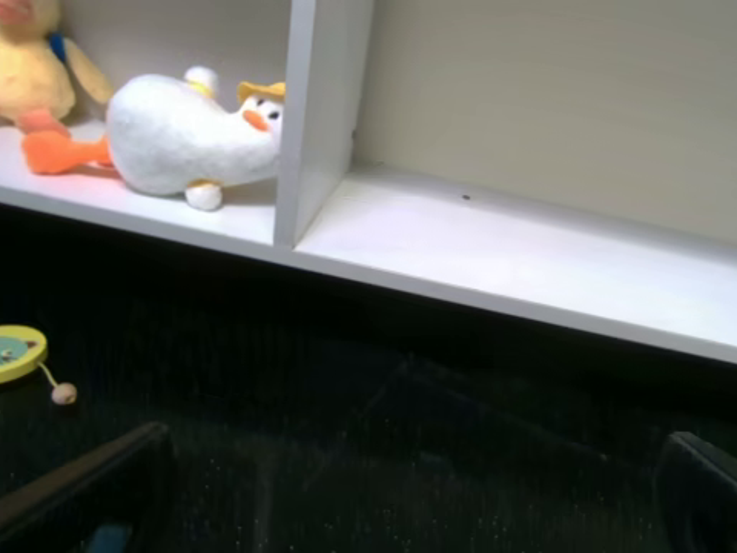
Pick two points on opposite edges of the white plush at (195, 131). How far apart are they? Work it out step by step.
Physical span ≈ 8.4 cm
Edge pixels: (177, 193), (213, 72)
Apparent span = √((213 - 177)² + (193 - 72)²) = 126 px
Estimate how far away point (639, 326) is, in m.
0.314
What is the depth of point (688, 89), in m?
0.432
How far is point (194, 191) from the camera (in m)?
0.321
